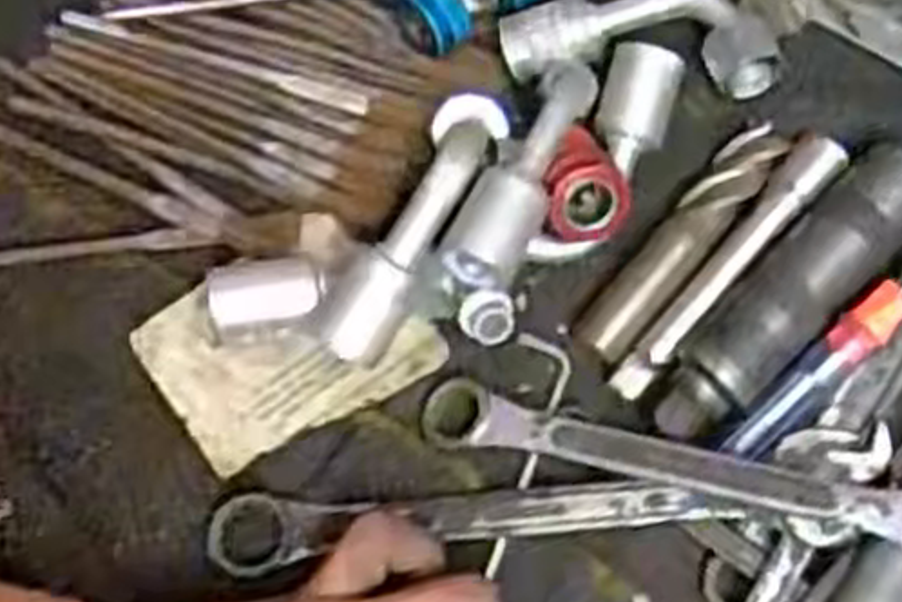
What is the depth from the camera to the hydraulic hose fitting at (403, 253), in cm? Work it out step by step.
Opposite edges: (492, 98), (332, 356)
Physical span across the line of sight: about 10.7 cm
Apparent span = sqrt((492 - 332)^2 + (356 - 98)^2) = 304 px
Focal length: about 1370 px
Depth = focal length * physical span / apparent span = 1370 * 10.7 / 304 = 48.2 cm
